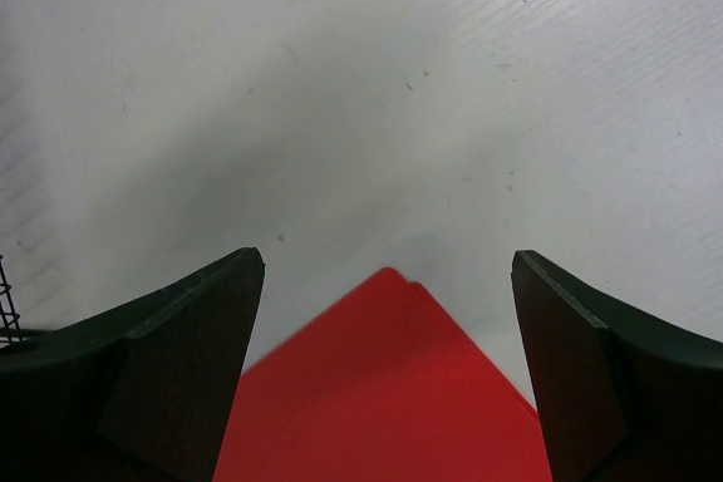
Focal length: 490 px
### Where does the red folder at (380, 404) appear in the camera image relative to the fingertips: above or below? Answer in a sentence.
In the camera image, the red folder at (380, 404) is below the fingertips.

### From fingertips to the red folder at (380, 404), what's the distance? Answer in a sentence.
The Euclidean distance from the gripper fingertips to the red folder at (380, 404) is 0.125 metres.

